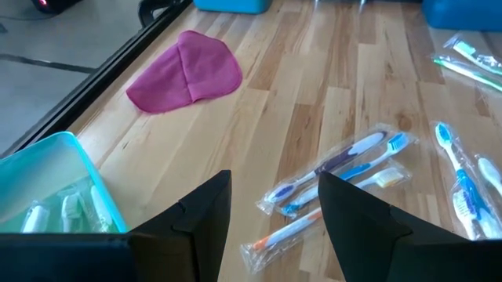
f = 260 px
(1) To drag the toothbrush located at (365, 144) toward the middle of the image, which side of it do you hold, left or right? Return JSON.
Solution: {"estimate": "left"}
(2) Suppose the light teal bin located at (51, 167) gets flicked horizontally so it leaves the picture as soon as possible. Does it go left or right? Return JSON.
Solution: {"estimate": "left"}
